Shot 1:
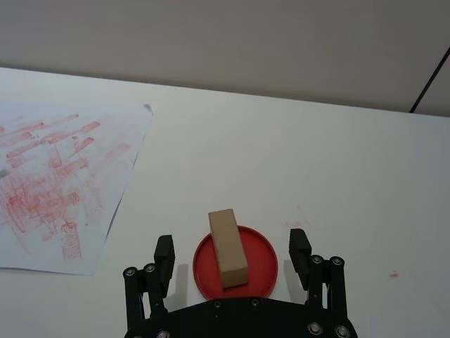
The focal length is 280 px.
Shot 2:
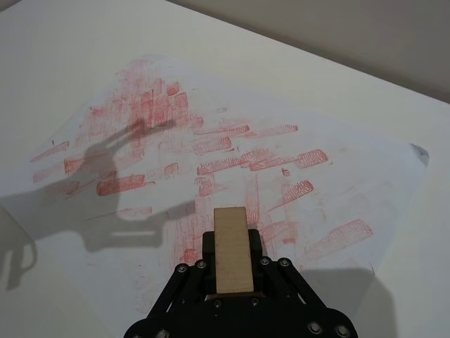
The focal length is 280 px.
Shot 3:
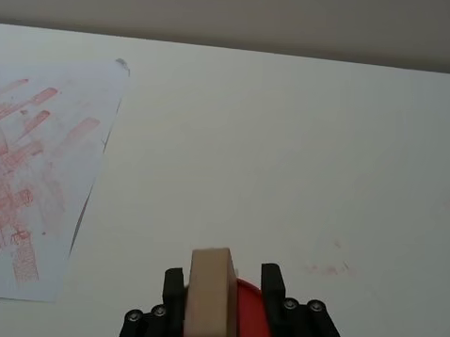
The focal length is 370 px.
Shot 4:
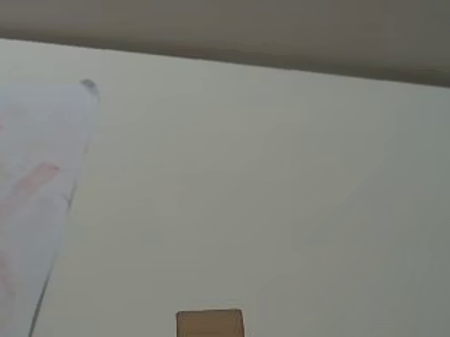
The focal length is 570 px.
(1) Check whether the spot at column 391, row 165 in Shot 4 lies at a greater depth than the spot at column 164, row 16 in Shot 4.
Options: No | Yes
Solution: No
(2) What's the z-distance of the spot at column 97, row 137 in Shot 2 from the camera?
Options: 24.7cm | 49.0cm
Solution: 24.7cm
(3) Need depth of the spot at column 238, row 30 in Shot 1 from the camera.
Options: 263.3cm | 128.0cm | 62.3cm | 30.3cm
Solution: 30.3cm
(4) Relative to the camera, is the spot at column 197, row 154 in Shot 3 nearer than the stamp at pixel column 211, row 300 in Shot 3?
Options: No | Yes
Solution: No
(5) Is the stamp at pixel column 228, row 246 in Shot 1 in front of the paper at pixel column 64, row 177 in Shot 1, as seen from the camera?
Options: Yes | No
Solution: Yes
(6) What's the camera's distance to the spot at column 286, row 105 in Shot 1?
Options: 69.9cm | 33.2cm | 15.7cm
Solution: 33.2cm
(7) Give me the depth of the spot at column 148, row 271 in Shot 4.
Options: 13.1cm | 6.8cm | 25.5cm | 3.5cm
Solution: 25.5cm
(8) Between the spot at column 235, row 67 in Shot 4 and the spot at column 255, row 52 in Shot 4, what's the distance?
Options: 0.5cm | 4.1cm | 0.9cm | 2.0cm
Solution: 2.0cm
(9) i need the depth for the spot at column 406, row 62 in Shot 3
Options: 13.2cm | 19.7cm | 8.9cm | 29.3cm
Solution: 29.3cm
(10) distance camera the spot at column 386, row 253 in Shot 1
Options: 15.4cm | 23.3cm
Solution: 23.3cm
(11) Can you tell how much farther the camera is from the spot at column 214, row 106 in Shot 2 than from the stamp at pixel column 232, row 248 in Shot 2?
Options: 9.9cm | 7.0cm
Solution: 7.0cm
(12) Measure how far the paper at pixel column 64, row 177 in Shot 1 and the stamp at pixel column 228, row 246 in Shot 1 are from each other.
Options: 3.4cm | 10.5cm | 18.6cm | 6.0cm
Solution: 18.6cm
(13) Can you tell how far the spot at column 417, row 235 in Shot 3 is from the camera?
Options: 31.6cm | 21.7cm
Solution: 21.7cm
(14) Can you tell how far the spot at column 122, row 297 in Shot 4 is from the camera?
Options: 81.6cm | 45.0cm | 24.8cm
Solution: 24.8cm
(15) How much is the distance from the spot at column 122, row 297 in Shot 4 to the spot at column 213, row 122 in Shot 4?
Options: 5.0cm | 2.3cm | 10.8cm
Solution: 10.8cm
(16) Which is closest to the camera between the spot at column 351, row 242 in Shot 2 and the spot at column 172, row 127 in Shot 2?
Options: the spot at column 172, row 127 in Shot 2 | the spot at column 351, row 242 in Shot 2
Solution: the spot at column 351, row 242 in Shot 2
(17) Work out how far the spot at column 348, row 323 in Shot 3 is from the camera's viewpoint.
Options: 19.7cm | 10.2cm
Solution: 19.7cm
